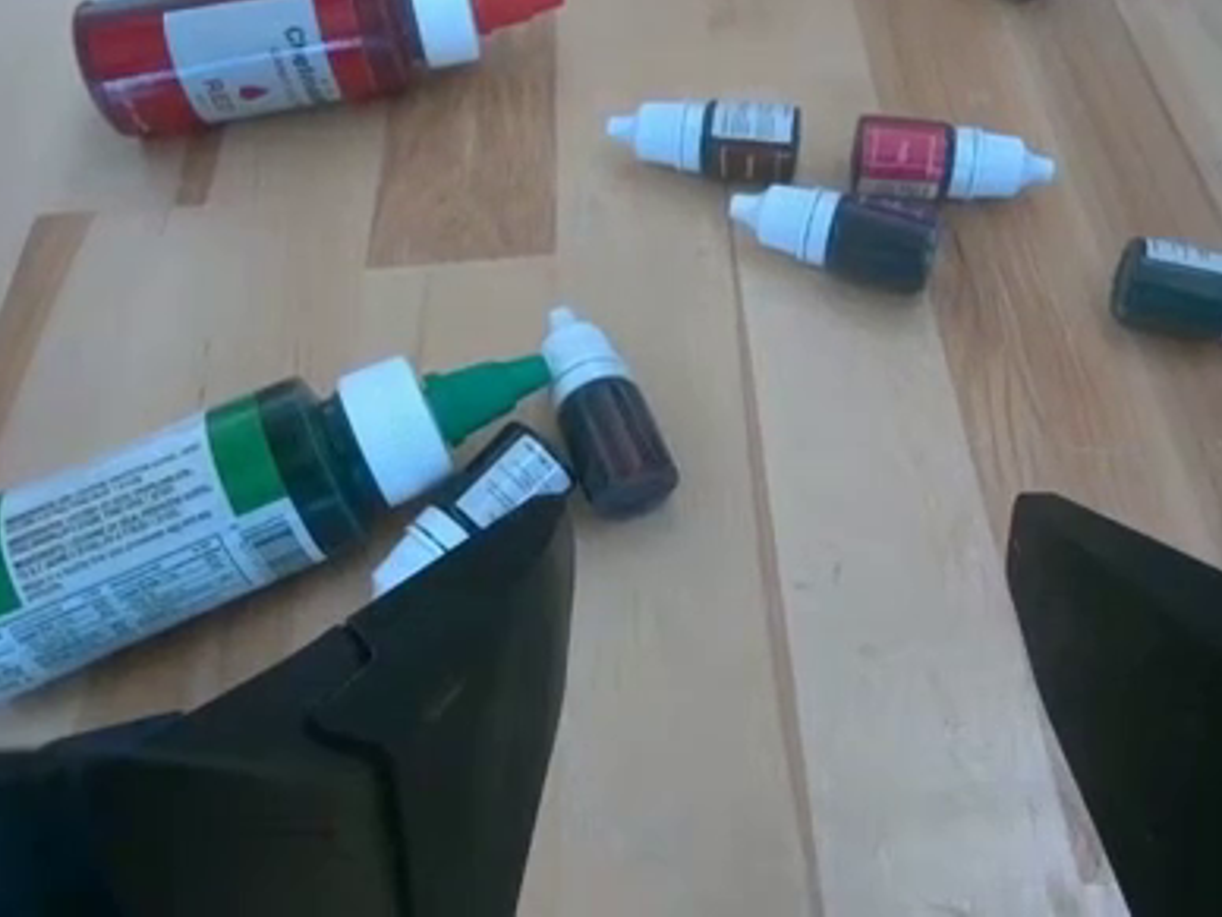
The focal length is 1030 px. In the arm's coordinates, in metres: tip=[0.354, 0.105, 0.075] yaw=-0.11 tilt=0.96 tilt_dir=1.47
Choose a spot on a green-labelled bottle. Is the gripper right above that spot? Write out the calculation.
Green-labelled bottle: pixel (39, 581)
Going straight down, the gripper lands at: (759, 746)
Offset right in the picture ≈ -0.123 m
Offset up in the picture ≈ 0.019 m
Picture right, in the arm's axes = (cos(yaw), sin(yaw)) = (cos(-0.11), sin(-0.11)) = (0.994, -0.110)
Picture up, in the arm's axes = (-sin(yaw), cos(yaw)) = (0.110, 0.994)
Move = offset right × picture right + offset up × picture up = -0.123 × (0.994, -0.110) + 0.019 × (0.110, 0.994) = (-0.120, 0.032) m
Target = tip + move = (0.354, 0.105) + (-0.120, 0.032) = (0.234, 0.137) m
Length of the move = √((-0.120)² + 0.032²) = 0.124 m
Lined up (within 0.02 m)? 0.124 ≥ 0.02, so no
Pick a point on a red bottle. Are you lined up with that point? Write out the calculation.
Red bottle: pixel (206, 51)
Going straight down, the gripper lands at: (759, 746)
Offset right in the picture ≈ -0.135 m
Offset up in the picture ≈ 0.159 m
Picture right, in the arm's axes = (cos(yaw), sin(yaw)) = (cos(-0.11), sin(-0.11)) = (0.994, -0.110)
Picture up, in the arm's axes = (-sin(yaw), cos(yaw)) = (0.110, 0.994)
Move = offset right × picture right + offset up × picture up = -0.135 × (0.994, -0.110) + 0.159 × (0.110, 0.994) = (-0.117, 0.173) m
Target = tip + move = (0.354, 0.105) + (-0.117, 0.173) = (0.237, 0.278) m
Length of the move = √((-0.117)² + 0.173²) = 0.209 m
Lined up (within 0.02 m)? 0.209 ≥ 0.02, so no
